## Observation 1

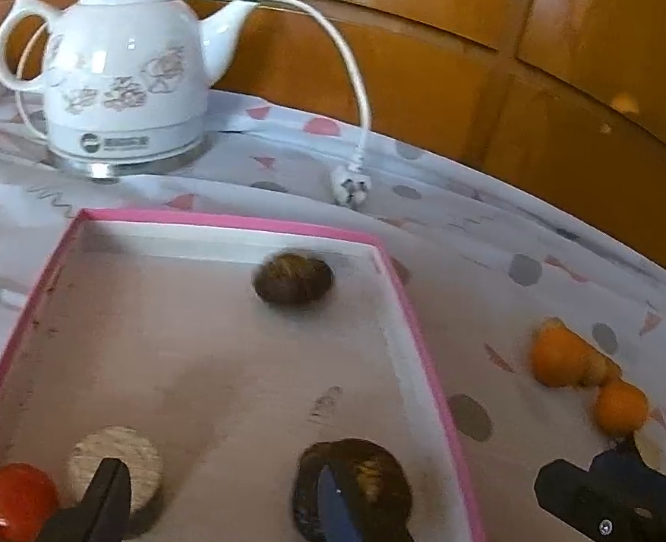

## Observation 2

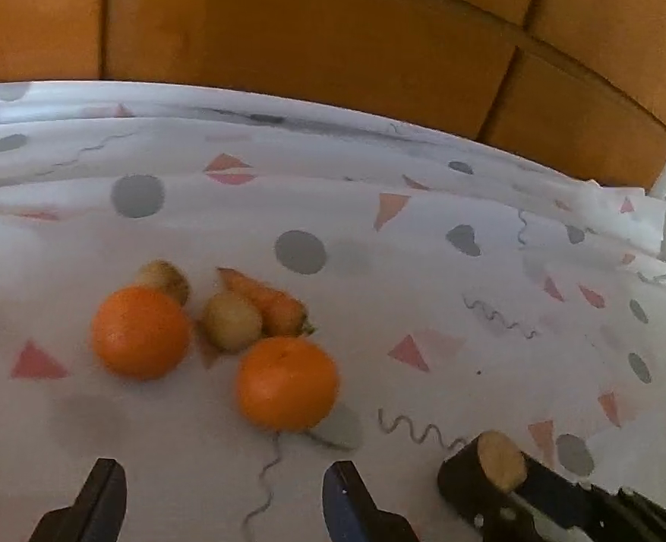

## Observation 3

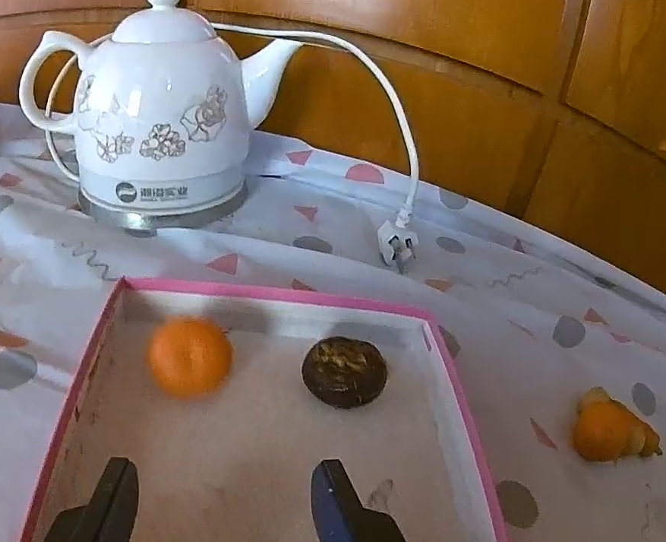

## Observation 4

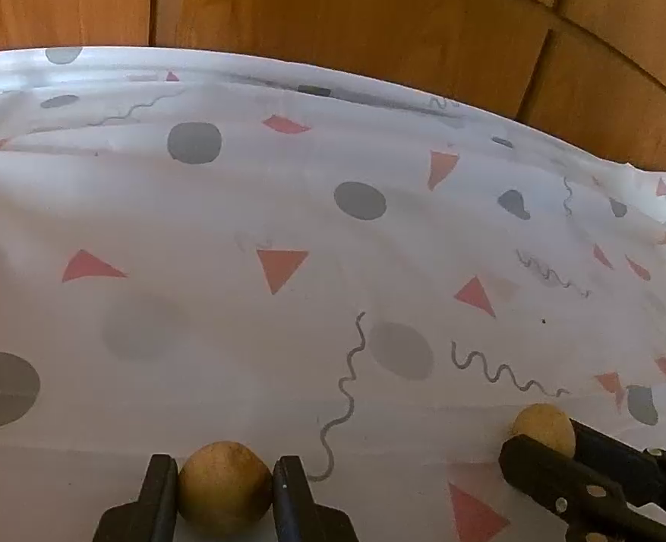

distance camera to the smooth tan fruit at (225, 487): 10 centimetres
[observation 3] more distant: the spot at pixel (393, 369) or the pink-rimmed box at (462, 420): The spot at pixel (393, 369)
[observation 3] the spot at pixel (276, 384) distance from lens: 24 centimetres
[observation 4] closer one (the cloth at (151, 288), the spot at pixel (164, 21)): The cloth at (151, 288)
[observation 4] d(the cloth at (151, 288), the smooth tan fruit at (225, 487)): 10 centimetres
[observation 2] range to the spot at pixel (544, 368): 28 centimetres
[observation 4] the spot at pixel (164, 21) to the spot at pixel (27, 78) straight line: 13 centimetres
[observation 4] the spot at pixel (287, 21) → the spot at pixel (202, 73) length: 9 centimetres
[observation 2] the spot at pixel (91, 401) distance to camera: 16 centimetres
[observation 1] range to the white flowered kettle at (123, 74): 31 centimetres
